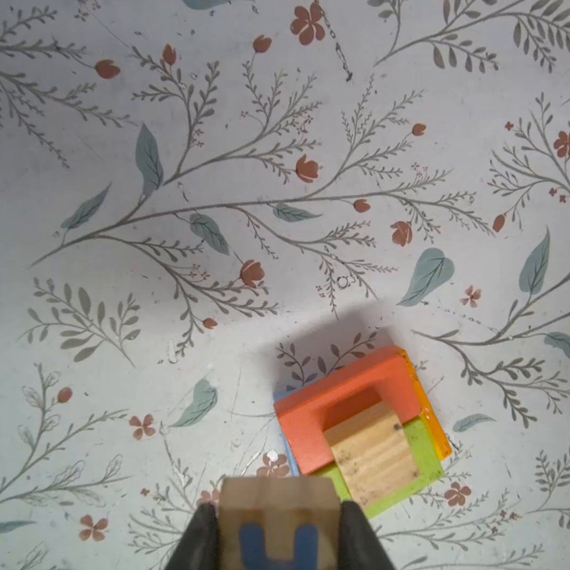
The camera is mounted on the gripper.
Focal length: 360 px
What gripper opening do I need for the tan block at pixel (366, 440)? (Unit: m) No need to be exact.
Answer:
0.03 m
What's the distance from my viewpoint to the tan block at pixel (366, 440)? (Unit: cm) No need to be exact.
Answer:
14 cm
